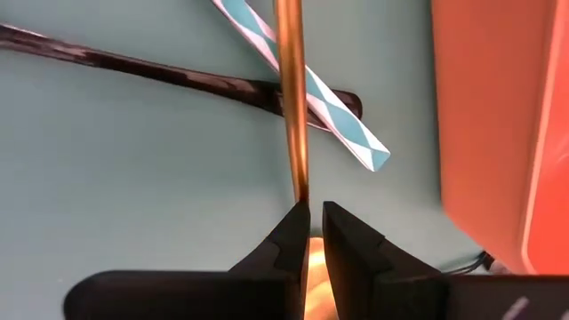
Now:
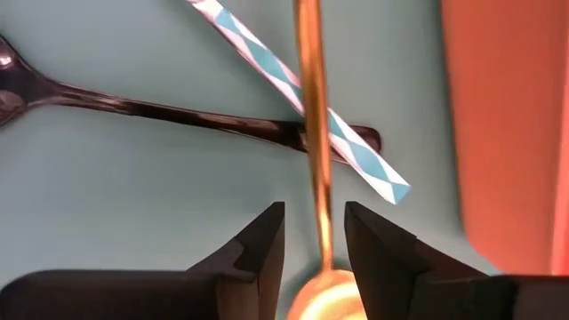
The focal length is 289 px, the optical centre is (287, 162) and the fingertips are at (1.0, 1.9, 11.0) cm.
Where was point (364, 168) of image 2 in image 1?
[343, 132]
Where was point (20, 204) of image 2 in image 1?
out of view
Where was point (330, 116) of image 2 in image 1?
[307, 74]
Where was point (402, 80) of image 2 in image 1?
[383, 40]
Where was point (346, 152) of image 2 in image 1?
[324, 114]
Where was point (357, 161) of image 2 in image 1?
[336, 124]
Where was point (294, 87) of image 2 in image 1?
[269, 41]
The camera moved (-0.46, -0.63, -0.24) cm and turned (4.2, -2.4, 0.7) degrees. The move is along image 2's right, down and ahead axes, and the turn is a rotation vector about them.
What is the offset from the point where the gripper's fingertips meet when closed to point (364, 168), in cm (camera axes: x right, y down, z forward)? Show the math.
In image 1: (343, 132)
Lens distortion: small
Corrected for the turn = (343, 132) rotated by (-4.2, 2.4, -0.7) degrees = (355, 152)
Shift in y = 152 − 168 = -16 px
Pixels from centre = 152 − 162 = -10 px
Depth = (focal length × move down − pixels from centre × move ahead) ÷ shift = (289 × (-0.63) − (-10) × (-0.24)) ÷ (-16) = (-182.07 − 2.4) ÷ (-16) = -184.47 ÷ (-16) = 11.5 cm
Right of the camera = (x − centre x) × depth ÷ focal length = (364 − 287) × 11.5 ÷ 289 = 3.1 cm
Down from the camera = (y − centre y) × depth ÷ focal length = (168 − 162) × 11.5 ÷ 289 = 0.2 cm
Offset = (right, down, depth) − fingertips = (3.1, 0.2, 11.5) − (1.0, 1.9, 11.0) = (2.1, -1.7, 0.5) cm
Between the fingers? maybe
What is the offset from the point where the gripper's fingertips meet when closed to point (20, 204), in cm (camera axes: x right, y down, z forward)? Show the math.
In image 1: out of view, so can't triangulate
Depth ≈ 9.1 cm
Right of the camera = (x − centre x) × depth ÷ focal length = (20 − 287) × 9.1 ÷ 289 = -8.4 cm
Down from the camera = (y − centre y) × depth ÷ focal length = (204 − 162) × 9.1 ÷ 289 = 1.3 cm
Offset = (right, down, depth) − fingertips = (-8.4, 1.3, 9.1) − (1.0, 1.9, 11.0) = (-9.4, -0.6, -1.9) cm
Between the fingers? no
